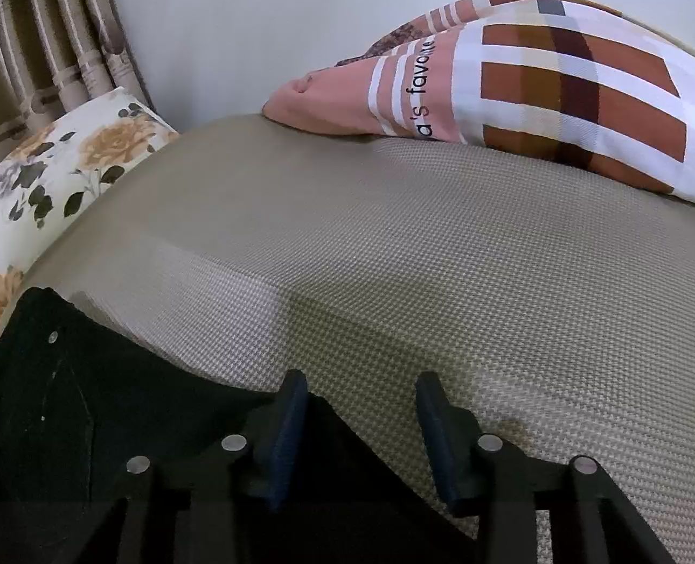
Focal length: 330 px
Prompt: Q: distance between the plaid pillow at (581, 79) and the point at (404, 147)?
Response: Estimated: 15.1 cm.

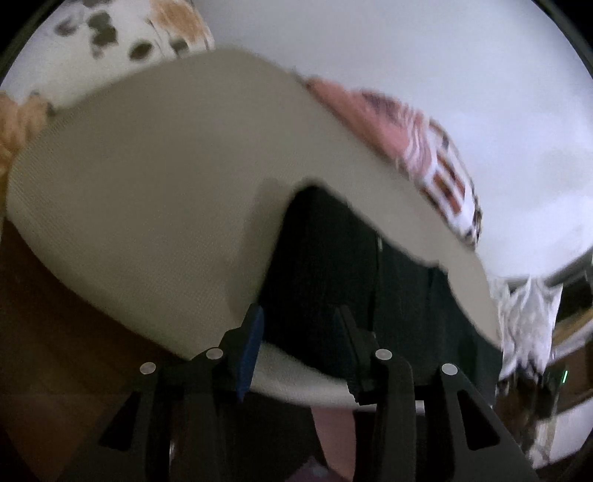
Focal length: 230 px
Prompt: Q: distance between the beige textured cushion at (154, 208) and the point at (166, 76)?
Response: Estimated: 24.9 cm.

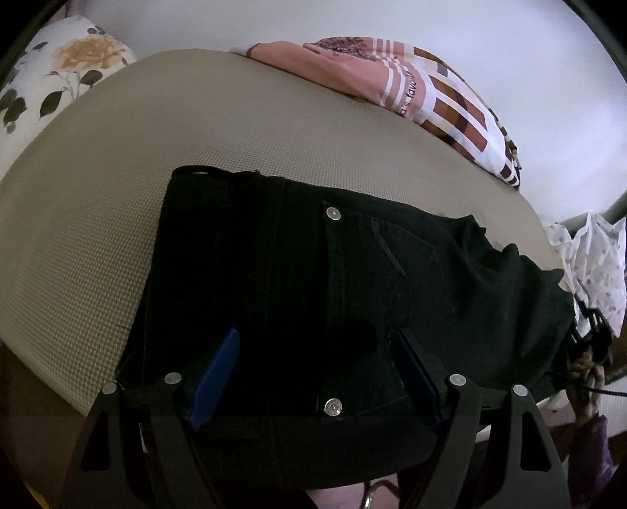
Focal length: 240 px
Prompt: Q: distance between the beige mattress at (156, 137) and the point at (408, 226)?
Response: Estimated: 25.7 cm.

